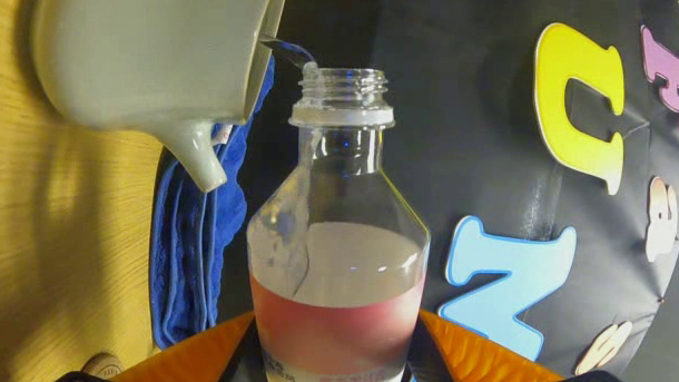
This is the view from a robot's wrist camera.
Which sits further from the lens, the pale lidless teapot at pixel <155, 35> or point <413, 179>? point <413, 179>
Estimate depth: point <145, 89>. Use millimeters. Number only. 73
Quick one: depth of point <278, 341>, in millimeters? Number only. 102
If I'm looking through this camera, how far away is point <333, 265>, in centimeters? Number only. 9.1
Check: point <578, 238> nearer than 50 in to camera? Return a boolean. true
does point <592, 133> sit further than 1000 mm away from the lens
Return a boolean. false
